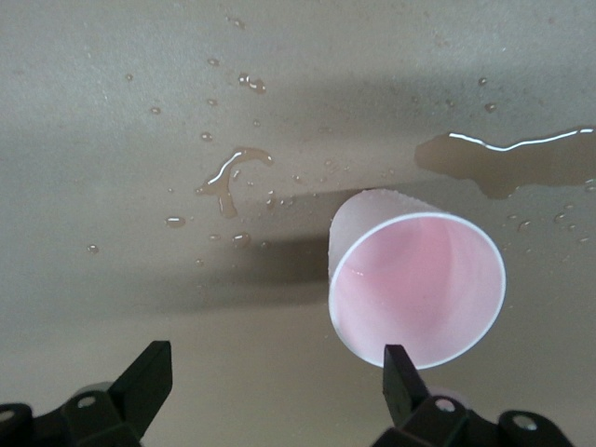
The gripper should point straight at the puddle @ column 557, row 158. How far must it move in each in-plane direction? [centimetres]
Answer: Move the gripper 17 cm to the right and 10 cm up.
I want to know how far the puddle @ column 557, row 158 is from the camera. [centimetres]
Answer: The puddle @ column 557, row 158 sits about 22 cm away.
